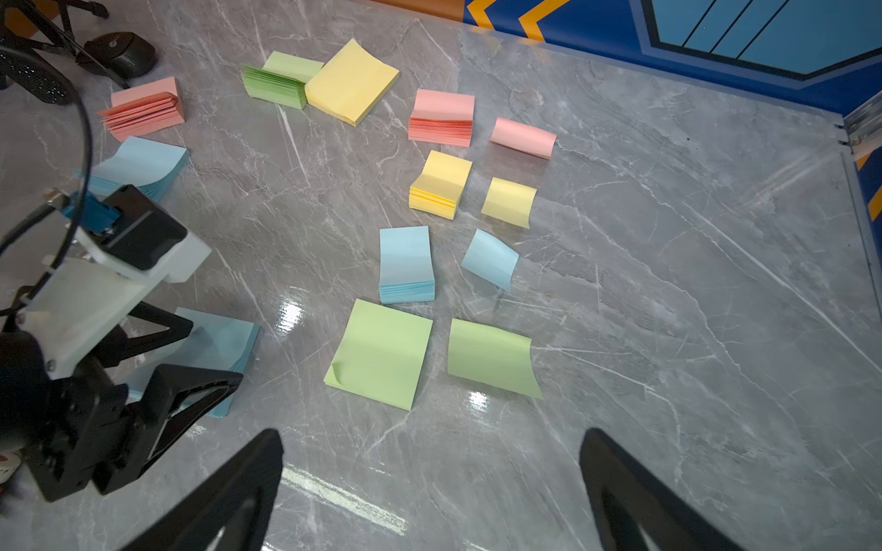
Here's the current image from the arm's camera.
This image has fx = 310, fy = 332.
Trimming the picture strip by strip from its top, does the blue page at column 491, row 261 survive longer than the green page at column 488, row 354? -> no
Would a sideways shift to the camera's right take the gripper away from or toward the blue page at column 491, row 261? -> toward
